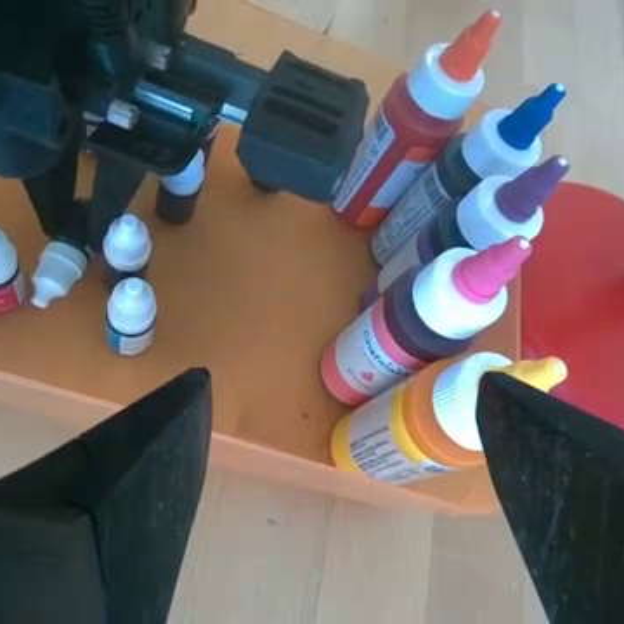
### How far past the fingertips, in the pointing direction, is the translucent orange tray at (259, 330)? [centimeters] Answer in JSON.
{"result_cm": 14.0}

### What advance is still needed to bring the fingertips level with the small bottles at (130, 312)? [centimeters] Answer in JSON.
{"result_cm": 9.1}

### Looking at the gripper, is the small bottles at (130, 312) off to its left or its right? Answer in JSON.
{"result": "left"}

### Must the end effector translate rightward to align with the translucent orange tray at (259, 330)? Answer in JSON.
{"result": false}

